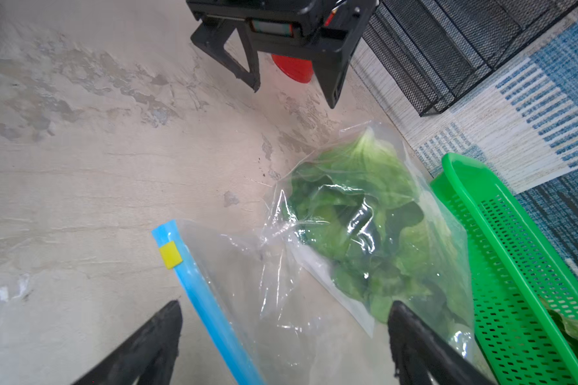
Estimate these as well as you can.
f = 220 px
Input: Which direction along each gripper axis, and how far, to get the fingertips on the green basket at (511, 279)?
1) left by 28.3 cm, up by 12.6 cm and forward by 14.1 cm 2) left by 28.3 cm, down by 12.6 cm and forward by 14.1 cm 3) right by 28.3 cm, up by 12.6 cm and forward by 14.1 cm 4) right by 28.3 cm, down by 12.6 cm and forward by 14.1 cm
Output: 4) right by 28.3 cm, down by 12.6 cm and forward by 14.1 cm
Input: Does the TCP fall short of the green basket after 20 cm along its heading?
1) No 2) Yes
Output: 1) No
